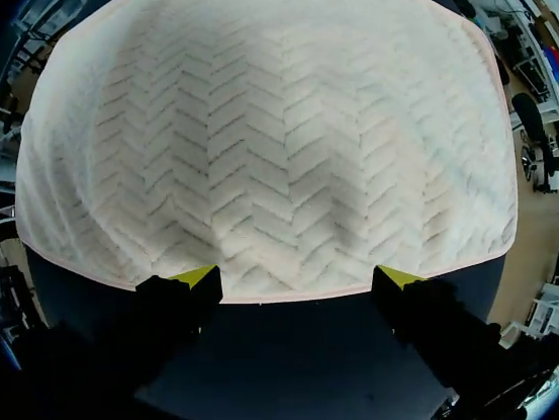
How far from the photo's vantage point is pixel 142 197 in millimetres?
140

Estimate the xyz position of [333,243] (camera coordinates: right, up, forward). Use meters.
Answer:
(0.036, -0.023, 0.140)

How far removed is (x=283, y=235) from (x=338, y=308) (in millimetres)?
72

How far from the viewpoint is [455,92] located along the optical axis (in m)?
0.14

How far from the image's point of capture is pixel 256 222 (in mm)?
139

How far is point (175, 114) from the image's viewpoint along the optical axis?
138 mm

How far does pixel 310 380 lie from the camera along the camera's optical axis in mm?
151

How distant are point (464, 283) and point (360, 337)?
0.13 meters

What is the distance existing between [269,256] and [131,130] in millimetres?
151

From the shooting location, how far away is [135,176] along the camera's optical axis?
0.14 meters

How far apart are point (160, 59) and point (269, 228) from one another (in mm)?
179

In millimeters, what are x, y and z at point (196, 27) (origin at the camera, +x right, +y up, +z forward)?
(-84, 166, 133)

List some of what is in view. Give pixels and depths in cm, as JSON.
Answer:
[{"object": "pale towel", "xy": [275, 128], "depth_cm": 13.8}]

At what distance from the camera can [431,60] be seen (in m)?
0.13

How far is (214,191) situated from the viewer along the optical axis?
13.9 cm
